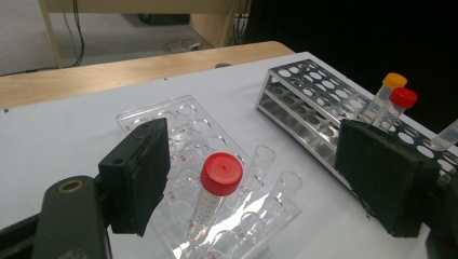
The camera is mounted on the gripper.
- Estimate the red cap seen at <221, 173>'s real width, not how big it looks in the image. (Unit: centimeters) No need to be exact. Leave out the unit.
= 2
